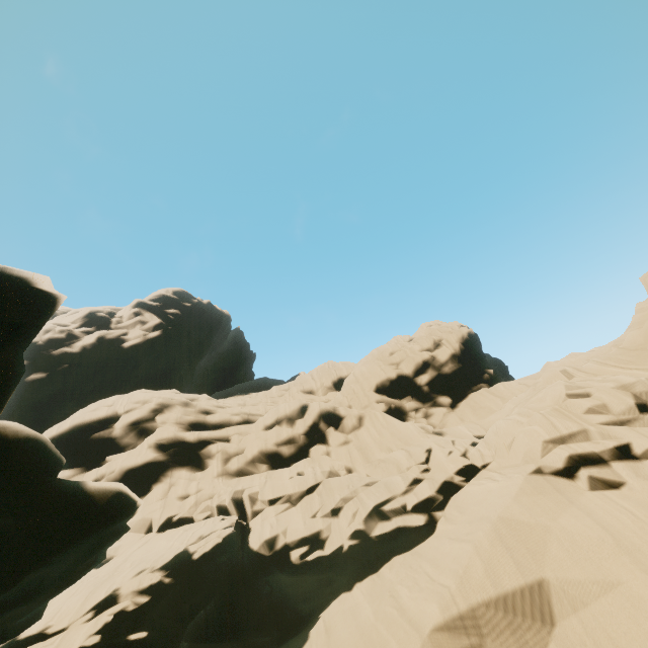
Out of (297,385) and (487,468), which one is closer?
(487,468)

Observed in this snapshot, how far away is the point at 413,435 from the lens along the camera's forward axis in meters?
21.0

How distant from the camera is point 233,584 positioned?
16.3m

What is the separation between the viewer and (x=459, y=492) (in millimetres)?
14781

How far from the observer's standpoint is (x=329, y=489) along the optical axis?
17703 millimetres

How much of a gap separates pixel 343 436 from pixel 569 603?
51.0 feet

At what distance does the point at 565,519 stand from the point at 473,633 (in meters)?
4.65

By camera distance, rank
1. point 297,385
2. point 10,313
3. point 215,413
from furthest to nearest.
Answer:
point 297,385 > point 215,413 > point 10,313

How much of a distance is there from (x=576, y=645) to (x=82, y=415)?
33.7m

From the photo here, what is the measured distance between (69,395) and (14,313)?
44884 millimetres

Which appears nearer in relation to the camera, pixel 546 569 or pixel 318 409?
pixel 546 569

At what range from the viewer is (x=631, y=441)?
1209cm

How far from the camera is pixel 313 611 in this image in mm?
18109

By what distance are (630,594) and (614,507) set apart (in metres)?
2.83

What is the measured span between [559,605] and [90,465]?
1176 inches

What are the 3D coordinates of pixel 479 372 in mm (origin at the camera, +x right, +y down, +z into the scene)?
(14541, 4500, 30312)

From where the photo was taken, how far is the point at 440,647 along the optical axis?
912 cm

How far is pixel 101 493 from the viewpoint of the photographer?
20.1ft

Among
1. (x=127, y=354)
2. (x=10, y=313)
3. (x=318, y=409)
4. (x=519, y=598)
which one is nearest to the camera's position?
(x=10, y=313)

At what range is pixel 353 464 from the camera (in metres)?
21.5

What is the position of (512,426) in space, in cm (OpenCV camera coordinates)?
(890, 484, 1527)

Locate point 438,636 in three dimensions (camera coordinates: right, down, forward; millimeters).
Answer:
(3300, 8970, 9305)

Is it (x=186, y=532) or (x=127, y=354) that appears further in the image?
(x=127, y=354)
